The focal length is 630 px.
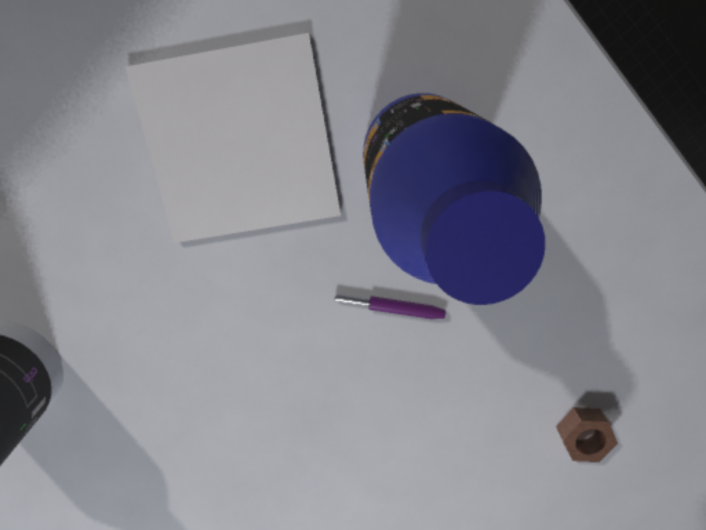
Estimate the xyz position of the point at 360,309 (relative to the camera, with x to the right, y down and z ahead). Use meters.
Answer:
(0.004, 0.023, 0.327)

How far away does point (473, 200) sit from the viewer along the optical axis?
156 mm

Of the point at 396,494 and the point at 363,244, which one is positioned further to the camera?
the point at 396,494

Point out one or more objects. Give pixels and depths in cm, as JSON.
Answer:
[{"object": "tile", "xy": [237, 137], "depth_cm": 29.3}, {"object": "nut", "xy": [592, 443], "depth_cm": 34.9}, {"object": "bottle", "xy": [465, 213], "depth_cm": 15.7}, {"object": "plug", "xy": [395, 307], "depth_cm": 31.9}]

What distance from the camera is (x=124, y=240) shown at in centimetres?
31.4

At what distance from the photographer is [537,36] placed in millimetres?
285

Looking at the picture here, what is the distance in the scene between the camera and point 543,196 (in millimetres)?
309

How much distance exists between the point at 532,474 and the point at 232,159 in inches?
9.51

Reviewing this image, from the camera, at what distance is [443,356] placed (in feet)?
1.104

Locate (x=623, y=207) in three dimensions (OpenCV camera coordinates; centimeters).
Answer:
(13.1, -2.8, 31.1)

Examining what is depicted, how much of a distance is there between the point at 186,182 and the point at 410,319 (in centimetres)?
13.1

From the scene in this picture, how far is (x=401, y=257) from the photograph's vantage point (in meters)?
0.198

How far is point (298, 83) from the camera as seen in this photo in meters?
0.285

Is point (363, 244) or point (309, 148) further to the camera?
point (363, 244)

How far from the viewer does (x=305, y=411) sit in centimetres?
34.7

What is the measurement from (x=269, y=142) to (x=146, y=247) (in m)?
0.083

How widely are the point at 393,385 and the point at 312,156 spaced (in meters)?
0.131
